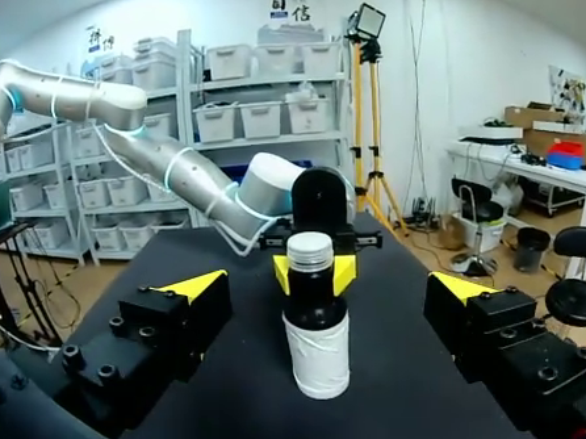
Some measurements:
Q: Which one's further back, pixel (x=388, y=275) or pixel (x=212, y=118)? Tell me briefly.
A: Of pixel (x=388, y=275) and pixel (x=212, y=118), the more remote from the camera is pixel (x=212, y=118).
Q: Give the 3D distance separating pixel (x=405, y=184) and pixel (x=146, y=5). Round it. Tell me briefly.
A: The distance from pixel (x=405, y=184) to pixel (x=146, y=5) is 10 feet.
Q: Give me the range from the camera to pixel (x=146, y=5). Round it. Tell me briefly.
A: Relative to the camera, pixel (x=146, y=5) sits at a depth of 6 feet.
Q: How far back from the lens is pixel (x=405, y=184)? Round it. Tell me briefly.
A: The camera sees pixel (x=405, y=184) at a depth of 8 feet.
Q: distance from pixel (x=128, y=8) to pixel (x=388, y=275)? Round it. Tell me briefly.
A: From pixel (x=128, y=8) to pixel (x=388, y=275) it is 10 feet.
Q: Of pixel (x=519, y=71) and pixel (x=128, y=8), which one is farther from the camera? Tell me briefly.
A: When pixel (x=128, y=8) and pixel (x=519, y=71) are compared by camera distance, the farther is pixel (x=519, y=71).
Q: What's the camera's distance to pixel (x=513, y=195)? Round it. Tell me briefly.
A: Pixel (x=513, y=195) lies at roughly 7 feet from the camera.
